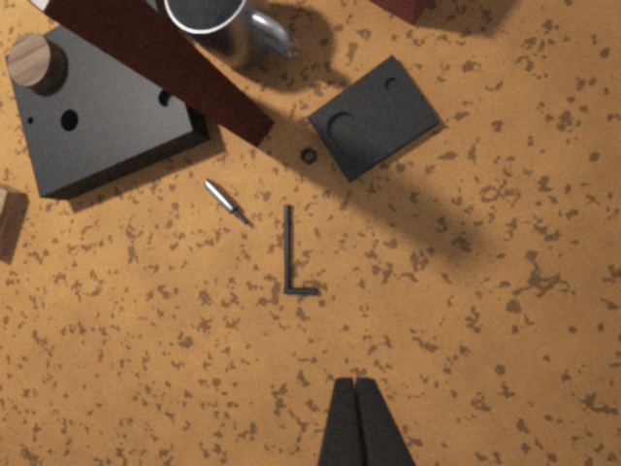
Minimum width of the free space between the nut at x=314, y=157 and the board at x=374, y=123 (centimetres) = 0.9 cm
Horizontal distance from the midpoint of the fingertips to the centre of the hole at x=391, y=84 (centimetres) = 16.2 cm
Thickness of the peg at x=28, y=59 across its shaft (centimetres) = 5.0 cm
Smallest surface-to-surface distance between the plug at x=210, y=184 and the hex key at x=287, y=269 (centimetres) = 3.3 cm
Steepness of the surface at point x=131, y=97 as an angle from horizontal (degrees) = 0°
